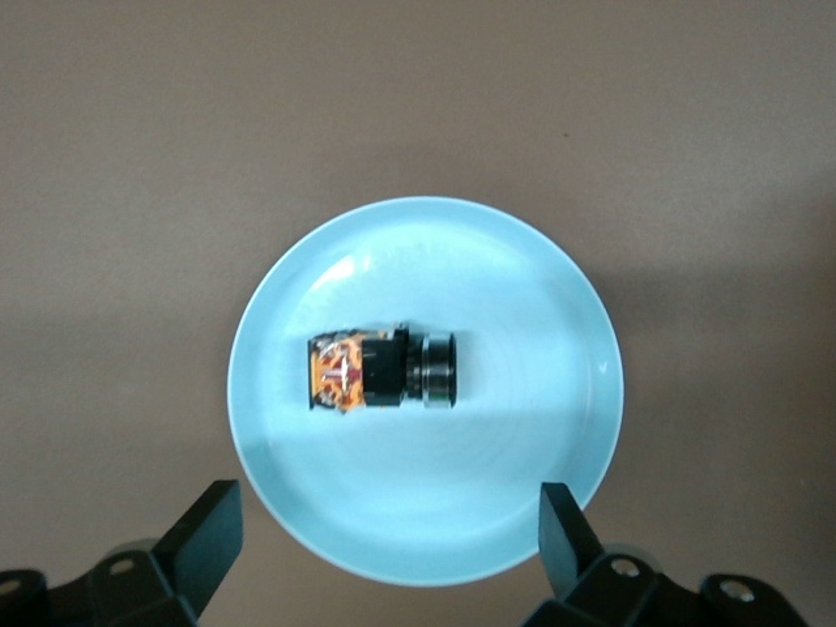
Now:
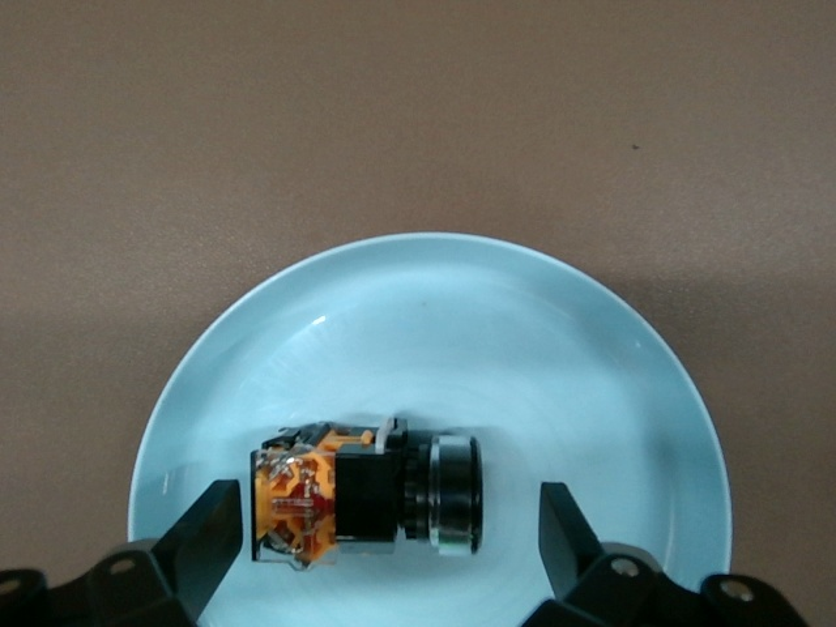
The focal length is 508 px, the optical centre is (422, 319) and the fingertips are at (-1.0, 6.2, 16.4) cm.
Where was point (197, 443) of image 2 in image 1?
[269, 343]
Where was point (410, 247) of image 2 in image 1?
[409, 207]
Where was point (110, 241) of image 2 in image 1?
[204, 206]
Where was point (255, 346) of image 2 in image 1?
[305, 276]
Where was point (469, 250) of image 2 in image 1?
[451, 209]
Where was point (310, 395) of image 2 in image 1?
[343, 309]
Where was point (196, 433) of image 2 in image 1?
[267, 337]
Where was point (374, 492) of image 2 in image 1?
[387, 365]
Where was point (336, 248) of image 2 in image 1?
[358, 208]
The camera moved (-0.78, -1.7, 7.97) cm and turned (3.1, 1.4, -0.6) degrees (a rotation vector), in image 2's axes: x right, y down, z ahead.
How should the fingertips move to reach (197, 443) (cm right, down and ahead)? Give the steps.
In image 1: (269, 343)
Lens distortion: small
With the camera's turn undone = (269, 343) rotated by (-3.1, -1.4, 0.6) degrees = (254, 369)
Disparity in y = 369 − 443 = -74 px
Pixels from centre = 369 − 319 = 50 px
Depth = (focal length × move down − pixels from centre × move ahead) / disparity = (508 × (-1.7) − 50 × 7.97) / (-74) = (-863.6 − 398.5) / (-74) = -1262.1 / (-74) = 17.1 cm
Right of the camera = (x − centre x) × depth / focal length = (197 − 422) × 17.1 / 508 = -7.6 cm
Down from the camera = (y − centre y) × depth / focal length = (443 − 319) × 17.1 / 508 = 4.2 cm
Offset = (right, down, depth) − fingertips = (-7.6, 4.2, 17.1) − (-1.0, 6.2, 16.4) = (-6.6, -2.0, 0.7) cm
Between the fingers? no
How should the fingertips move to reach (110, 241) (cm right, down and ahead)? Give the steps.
In image 1: (204, 206)
Lens distortion: small
With the camera's turn undone = (204, 206) rotated by (-3.1, -1.4, 0.6) degrees = (193, 231)
Disparity in x = 193 − 110 = 83 px
Pixels from centre = 193 − 422 = -229 px
Depth = (focal length × move right − pixels from centre × move ahead) / disparity = (508 × (-0.78) − (-229) × 7.97) / 83 = (-396.24 − (-1825.13)) / 83 = 1428.89 / 83 = 17.2 cm
Right of the camera = (x − centre x) × depth / focal length = (110 − 422) × 17.2 / 508 = -10.6 cm
Down from the camera = (y − centre y) × depth / focal length = (241 − 319) × 17.2 / 508 = -2.6 cm
Offset = (right, down, depth) − fingertips = (-10.6, -2.6, 17.2) − (-1.0, 6.2, 16.4) = (-9.6, -8.8, 0.8) cm
Between the fingers? no
